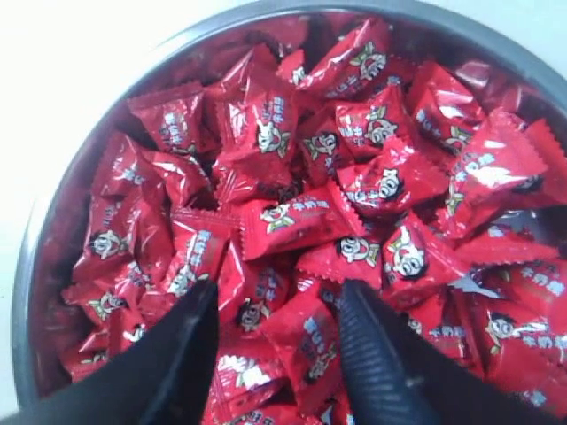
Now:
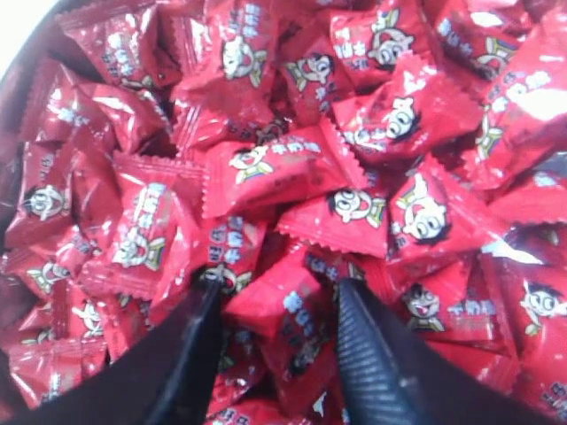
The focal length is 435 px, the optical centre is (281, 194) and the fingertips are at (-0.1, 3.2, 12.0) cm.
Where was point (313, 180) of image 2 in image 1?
[324, 229]
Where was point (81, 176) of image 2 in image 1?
[144, 224]
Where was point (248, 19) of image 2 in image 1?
[276, 108]
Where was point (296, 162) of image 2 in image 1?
[311, 216]
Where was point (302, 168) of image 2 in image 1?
[316, 221]
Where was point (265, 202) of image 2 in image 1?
[288, 247]
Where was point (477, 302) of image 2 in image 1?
[451, 327]
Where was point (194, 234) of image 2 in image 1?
[234, 271]
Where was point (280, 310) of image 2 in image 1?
[301, 330]
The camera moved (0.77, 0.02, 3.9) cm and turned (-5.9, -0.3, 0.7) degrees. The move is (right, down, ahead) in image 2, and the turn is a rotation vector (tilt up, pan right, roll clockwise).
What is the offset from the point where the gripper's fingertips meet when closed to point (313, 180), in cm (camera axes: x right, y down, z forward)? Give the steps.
In image 1: (324, 229)
Lens distortion: small
Without the rotation = (324, 229) rotated by (5.9, 0.3, -0.7) degrees = (326, 184)
Shift in x = 326 − 313 = 13 px
Pixels from centre = 326 − 281 = 45 px
Depth = (focal length × move right − pixels from centre × move ahead) / shift = (435 × 0.77 − 45 × 3.9) / 13 = (334.95 − 175.5) / 13 = 159.45 / 13 = 12.3 cm
Right of the camera = (x − centre x) × depth / focal length = (313 − 281) × 12.3 / 435 = 0.9 cm
Down from the camera = (y − centre y) × depth / focal length = (180 − 194) × 12.3 / 435 = -0.4 cm
From the fingertips = (right, down, depth) − fingertips = (0.9, -0.4, 12.3) − (-0.1, 3.2, 12.0) = (1.0, -3.6, 0.3) cm
Would closing now pinch that exact spot? no
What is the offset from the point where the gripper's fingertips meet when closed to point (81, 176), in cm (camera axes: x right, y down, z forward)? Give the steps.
In image 1: (144, 224)
Lens distortion: small
Without the rotation = (144, 224) rotated by (5.9, 0.3, -0.7) degrees = (147, 181)
Shift in x = 147 − 81 = 66 px
Pixels from centre = 147 − 281 = -134 px
Depth = (focal length × move right − pixels from centre × move ahead) / shift = (435 × 0.77 − (-134) × 3.9) / 66 = (334.95 − (-522.6)) / 66 = 857.55 / 66 = 13.0 cm
Right of the camera = (x − centre x) × depth / focal length = (81 − 281) × 13.0 / 435 = -6.0 cm
Down from the camera = (y − centre y) × depth / focal length = (176 − 194) × 13.0 / 435 = -0.5 cm
From the fingertips = (right, down, depth) − fingertips = (-6.0, -0.5, 13.0) − (-0.1, 3.2, 12.0) = (-5.9, -3.7, 1.0) cm
Would closing now pinch that exact spot? no
